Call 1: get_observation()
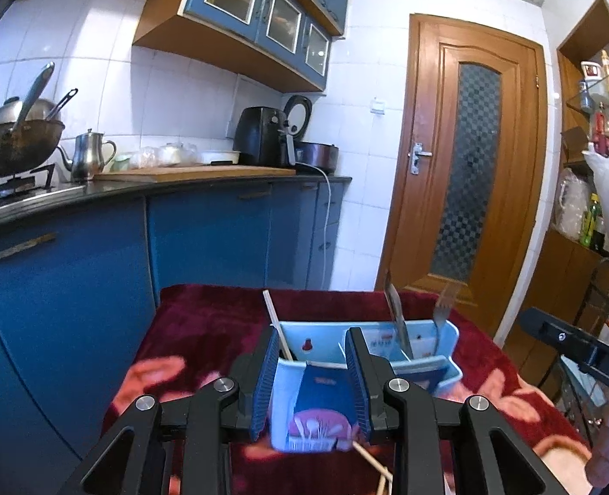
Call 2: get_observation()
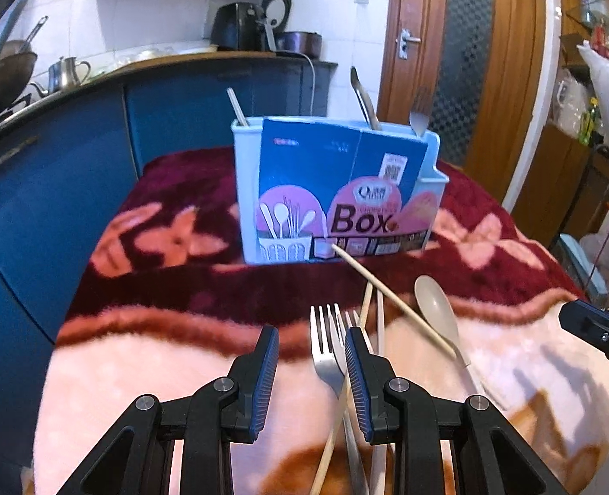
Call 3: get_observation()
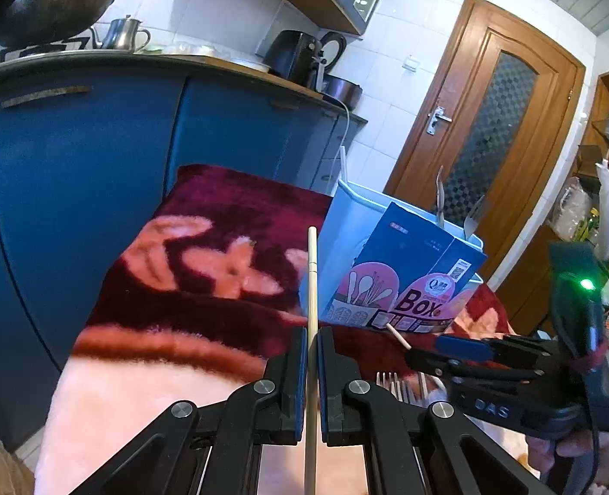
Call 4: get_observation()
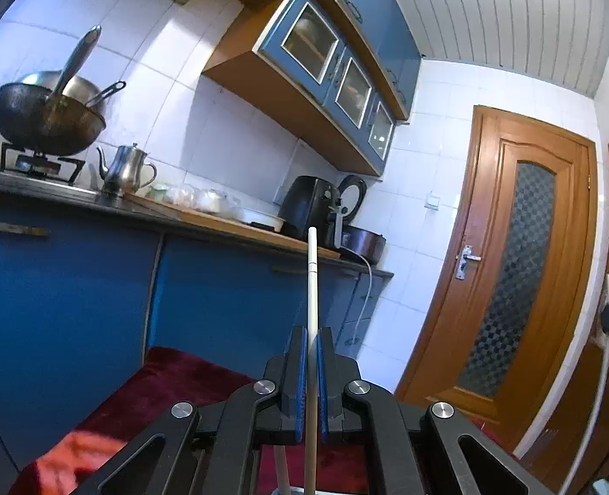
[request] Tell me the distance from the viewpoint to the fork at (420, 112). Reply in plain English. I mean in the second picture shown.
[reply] As far as I can tell, the fork at (420, 112) is 230mm from the camera.
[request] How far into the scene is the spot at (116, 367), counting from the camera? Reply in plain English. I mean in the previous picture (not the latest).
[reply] The spot at (116, 367) is at a depth of 126mm.
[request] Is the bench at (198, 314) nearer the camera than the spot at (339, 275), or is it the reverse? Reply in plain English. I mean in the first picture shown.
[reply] Depth-wise, of the bench at (198, 314) and the spot at (339, 275), the nearer is the bench at (198, 314).
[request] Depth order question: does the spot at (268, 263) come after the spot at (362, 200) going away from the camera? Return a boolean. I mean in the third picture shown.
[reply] true
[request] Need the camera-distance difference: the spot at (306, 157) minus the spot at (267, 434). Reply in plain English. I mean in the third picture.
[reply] Along the optical axis, the spot at (306, 157) is offset behind the spot at (267, 434) by 1019mm.
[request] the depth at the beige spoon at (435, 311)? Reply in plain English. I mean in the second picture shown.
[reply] As far as I can tell, the beige spoon at (435, 311) is 177mm from the camera.
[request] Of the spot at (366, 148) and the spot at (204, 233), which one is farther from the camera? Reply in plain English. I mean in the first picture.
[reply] Of the spot at (204, 233) and the spot at (366, 148), the camera is farther from the spot at (366, 148).
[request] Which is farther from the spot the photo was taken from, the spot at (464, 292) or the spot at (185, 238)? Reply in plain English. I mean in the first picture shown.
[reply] Out of the spot at (464, 292) and the spot at (185, 238), the one further from the camera is the spot at (464, 292).
